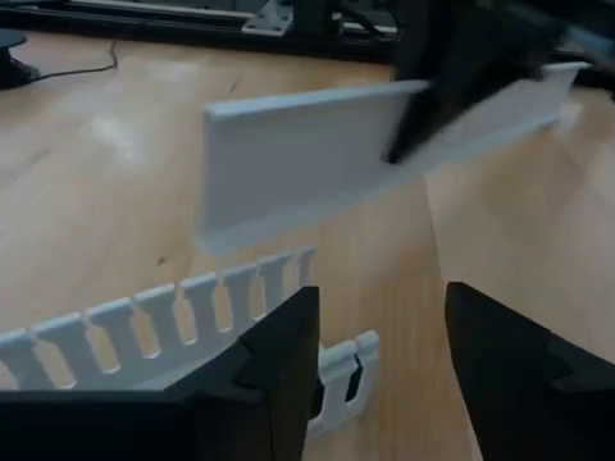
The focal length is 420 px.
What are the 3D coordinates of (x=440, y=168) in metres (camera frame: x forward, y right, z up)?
(0.303, 0.099, 0.046)

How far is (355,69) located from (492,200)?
261 mm

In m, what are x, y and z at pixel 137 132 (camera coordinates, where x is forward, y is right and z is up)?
(0.326, -0.128, 0.074)

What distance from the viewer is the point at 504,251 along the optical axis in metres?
0.23

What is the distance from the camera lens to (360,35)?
1.600 ft

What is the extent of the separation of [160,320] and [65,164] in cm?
19.0

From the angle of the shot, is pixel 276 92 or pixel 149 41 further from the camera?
pixel 149 41

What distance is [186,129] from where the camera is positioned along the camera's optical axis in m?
0.33

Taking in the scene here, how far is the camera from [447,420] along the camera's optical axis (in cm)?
15.4

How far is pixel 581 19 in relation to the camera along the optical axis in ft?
0.48

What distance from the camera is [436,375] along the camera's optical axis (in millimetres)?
169

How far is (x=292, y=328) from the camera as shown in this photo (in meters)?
0.08

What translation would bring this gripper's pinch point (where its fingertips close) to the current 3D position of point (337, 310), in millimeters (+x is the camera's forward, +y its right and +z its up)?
(87, -5, -18)

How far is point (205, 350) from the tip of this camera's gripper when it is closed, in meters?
0.09

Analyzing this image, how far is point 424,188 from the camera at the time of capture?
0.28 metres

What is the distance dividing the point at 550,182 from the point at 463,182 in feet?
0.23

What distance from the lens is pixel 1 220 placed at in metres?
0.24

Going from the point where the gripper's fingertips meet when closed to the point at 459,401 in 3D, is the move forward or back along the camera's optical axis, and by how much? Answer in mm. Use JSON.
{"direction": "forward", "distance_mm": 52}

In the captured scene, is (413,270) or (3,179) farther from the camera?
(3,179)

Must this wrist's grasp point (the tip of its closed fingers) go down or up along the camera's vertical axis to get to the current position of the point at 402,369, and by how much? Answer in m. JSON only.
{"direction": "down", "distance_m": 0.038}

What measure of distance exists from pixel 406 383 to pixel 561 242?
5.75 inches

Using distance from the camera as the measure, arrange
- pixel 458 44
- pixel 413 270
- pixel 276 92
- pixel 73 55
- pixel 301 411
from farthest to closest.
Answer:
pixel 73 55
pixel 276 92
pixel 413 270
pixel 458 44
pixel 301 411

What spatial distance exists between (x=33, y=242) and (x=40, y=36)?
1.288 ft

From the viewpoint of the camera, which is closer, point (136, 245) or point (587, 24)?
point (587, 24)

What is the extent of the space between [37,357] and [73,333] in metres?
0.01

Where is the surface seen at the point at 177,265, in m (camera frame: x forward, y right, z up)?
(0.217, -0.066, -0.018)

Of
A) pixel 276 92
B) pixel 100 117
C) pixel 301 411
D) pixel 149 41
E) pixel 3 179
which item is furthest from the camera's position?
pixel 149 41
